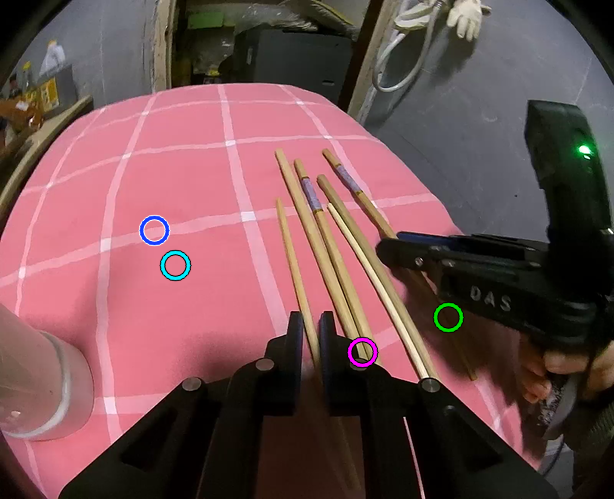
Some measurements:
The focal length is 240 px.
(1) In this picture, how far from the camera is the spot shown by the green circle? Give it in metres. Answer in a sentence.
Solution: The depth is 0.142 m.
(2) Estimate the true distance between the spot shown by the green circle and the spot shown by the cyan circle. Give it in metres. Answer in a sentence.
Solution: That's roughly 0.183 m.
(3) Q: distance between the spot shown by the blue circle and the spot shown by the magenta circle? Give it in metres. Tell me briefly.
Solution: 0.150 m or so.
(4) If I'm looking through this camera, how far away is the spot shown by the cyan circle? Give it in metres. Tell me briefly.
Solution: 0.125 m from the camera.
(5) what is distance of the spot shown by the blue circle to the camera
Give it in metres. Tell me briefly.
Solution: Maybe 0.133 m.
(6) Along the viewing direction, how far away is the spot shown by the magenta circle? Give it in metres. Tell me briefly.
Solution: Somewhere near 0.116 m.
